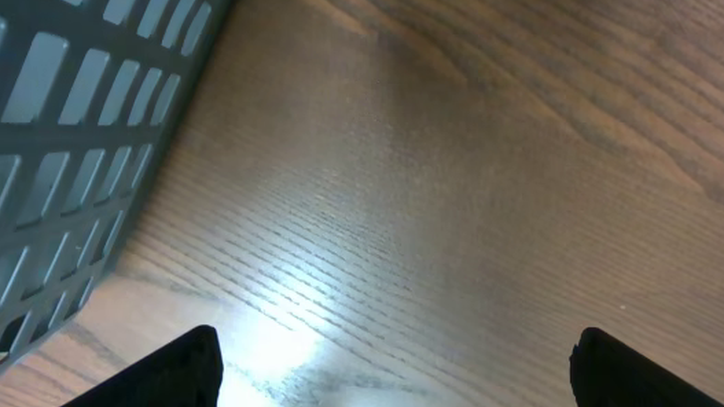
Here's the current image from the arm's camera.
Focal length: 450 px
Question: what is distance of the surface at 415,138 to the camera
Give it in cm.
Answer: Approx. 26.3cm

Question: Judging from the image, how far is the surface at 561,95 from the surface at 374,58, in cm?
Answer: Approx. 11.3cm

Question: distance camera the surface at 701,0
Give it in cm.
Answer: Approx. 24.4cm

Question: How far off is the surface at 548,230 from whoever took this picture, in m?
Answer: Approx. 0.264m

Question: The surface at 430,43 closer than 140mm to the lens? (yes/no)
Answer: No

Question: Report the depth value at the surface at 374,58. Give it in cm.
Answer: Approx. 26.0cm

